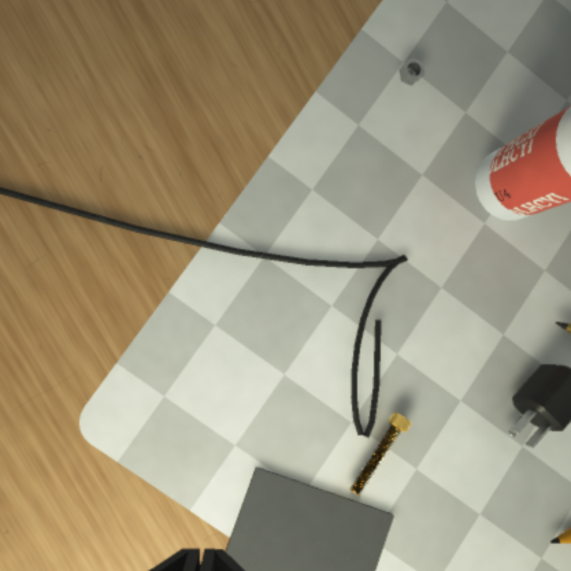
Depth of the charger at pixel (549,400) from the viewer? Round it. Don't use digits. twenty-nine centimetres
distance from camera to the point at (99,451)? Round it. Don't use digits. twenty-seven centimetres
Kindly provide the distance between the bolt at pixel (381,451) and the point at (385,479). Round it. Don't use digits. two centimetres
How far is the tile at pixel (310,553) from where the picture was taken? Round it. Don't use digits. twenty-eight centimetres
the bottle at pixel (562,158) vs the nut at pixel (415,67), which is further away the nut
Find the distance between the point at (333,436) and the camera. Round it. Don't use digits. twenty-nine centimetres
